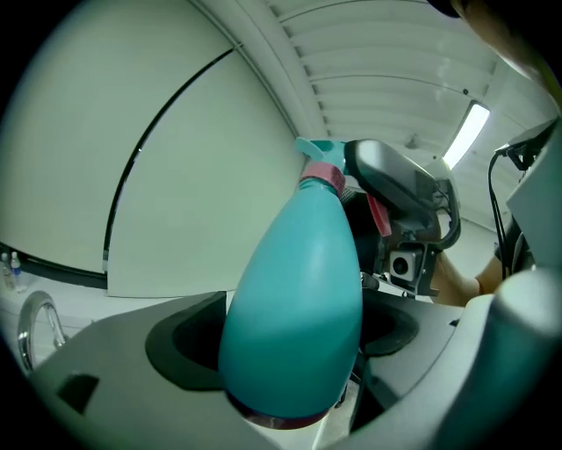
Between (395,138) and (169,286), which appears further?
(395,138)

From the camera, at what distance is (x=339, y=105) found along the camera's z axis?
1231mm

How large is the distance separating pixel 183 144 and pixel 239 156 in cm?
47.7

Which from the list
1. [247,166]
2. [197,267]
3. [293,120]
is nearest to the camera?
[197,267]

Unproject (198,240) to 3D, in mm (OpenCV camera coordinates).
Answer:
(-708, 124, 962)

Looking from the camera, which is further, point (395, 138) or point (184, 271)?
point (395, 138)

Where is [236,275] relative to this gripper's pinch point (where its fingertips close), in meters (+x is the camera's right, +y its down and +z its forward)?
(-0.570, 0.531, 1.321)

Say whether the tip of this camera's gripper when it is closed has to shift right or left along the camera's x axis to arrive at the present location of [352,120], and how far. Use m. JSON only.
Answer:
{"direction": "right", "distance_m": 0.871}

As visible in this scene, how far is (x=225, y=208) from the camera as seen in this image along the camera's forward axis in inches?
43.59

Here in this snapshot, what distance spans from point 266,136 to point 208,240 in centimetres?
117.4

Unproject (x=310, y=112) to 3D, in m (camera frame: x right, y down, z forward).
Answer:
(0.306, -1.368, 1.320)

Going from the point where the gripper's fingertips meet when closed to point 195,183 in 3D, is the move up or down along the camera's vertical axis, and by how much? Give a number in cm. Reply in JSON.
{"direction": "up", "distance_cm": 35.9}

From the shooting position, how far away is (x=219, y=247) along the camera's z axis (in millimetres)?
1160

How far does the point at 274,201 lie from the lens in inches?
65.46

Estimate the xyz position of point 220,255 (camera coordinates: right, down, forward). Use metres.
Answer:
(-0.619, 0.291, 1.186)

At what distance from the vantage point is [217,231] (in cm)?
109.7

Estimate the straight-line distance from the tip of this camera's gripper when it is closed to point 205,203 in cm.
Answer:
107.0

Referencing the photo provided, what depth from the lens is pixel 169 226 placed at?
753 millimetres

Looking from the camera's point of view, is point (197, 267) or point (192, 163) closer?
point (192, 163)

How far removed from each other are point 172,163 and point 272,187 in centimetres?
107.2

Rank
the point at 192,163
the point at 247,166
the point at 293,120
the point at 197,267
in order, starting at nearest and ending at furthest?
1. the point at 192,163
2. the point at 197,267
3. the point at 247,166
4. the point at 293,120

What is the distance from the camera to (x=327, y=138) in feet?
5.914

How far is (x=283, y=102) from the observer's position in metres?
1.171

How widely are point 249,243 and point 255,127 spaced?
1221 millimetres

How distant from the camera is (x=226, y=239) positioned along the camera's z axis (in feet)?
3.960

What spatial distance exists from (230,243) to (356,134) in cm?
216.7

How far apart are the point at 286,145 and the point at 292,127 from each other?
0.837 feet
